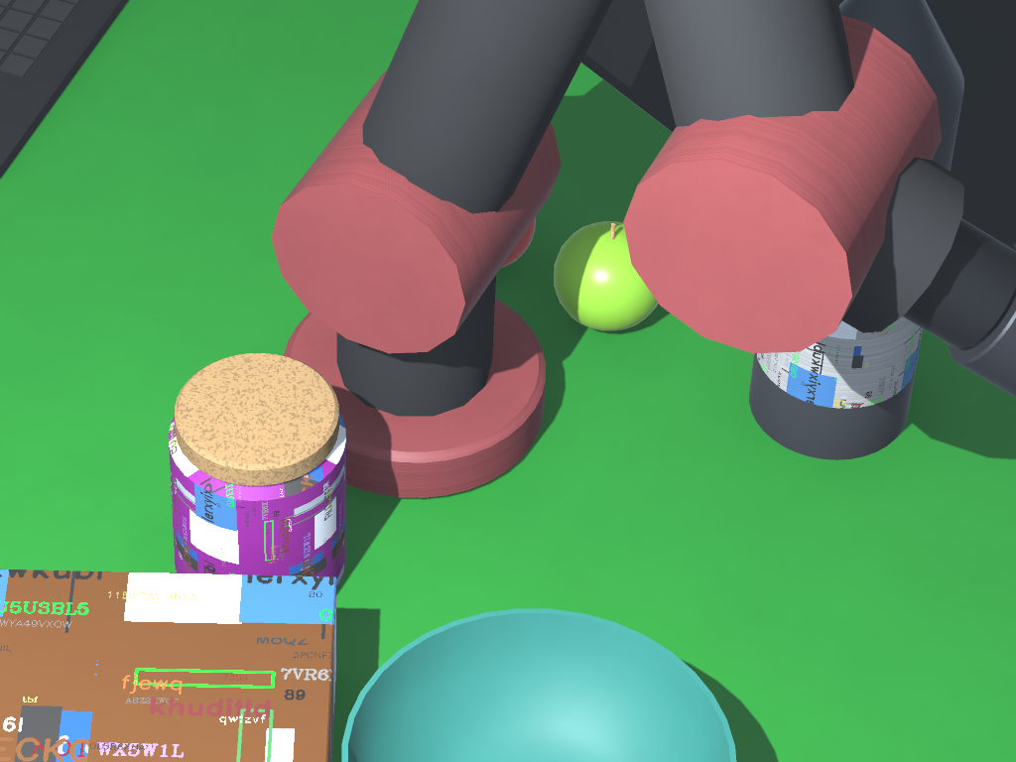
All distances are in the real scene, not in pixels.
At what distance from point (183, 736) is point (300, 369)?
0.210m

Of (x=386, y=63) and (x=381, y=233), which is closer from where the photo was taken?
(x=381, y=233)

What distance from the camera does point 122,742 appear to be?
155.3 centimetres

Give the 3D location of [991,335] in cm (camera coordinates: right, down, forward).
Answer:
(22.1, -2.1, 151.8)

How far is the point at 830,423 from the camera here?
1780 millimetres

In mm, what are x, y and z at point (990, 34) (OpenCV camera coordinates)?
(261, -188, 1795)

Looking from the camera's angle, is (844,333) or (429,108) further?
(844,333)

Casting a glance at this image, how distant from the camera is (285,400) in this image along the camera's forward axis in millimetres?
1650

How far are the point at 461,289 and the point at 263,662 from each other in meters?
0.212

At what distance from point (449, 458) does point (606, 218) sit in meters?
0.245

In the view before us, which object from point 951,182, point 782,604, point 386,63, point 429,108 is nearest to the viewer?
point 951,182

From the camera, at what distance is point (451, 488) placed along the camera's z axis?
176.3 centimetres

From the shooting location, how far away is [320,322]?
1.810 m

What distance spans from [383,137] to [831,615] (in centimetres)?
34.3

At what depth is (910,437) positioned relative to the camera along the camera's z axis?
1814 mm

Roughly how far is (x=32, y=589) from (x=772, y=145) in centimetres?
44.0

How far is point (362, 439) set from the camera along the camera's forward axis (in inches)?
68.87

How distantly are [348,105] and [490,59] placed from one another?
1.435ft

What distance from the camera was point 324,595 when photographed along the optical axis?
1622 millimetres

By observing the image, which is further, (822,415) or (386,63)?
(386,63)

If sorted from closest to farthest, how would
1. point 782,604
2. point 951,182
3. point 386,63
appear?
1. point 951,182
2. point 782,604
3. point 386,63

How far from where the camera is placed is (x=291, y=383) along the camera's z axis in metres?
1.658

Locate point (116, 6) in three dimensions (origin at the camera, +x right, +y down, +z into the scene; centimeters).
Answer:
(-24.0, -23.0, 203.7)
